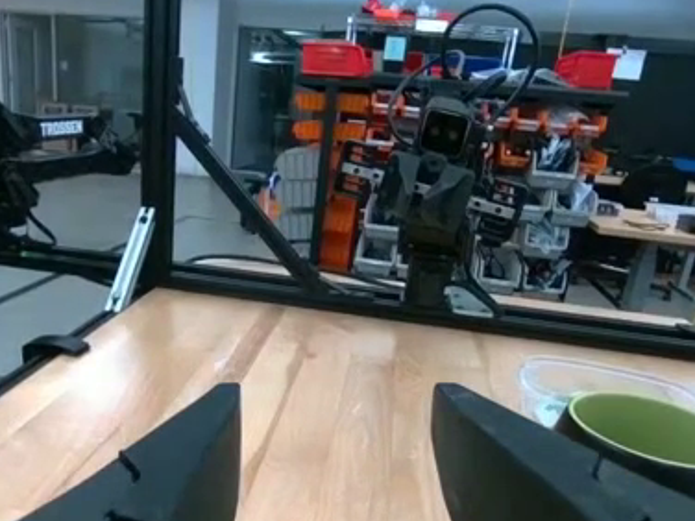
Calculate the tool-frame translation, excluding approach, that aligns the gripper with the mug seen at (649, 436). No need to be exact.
Adjust 204 millimeters to the right and 136 millimeters down.
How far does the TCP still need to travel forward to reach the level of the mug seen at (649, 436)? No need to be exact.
About 198 millimeters along the axis.
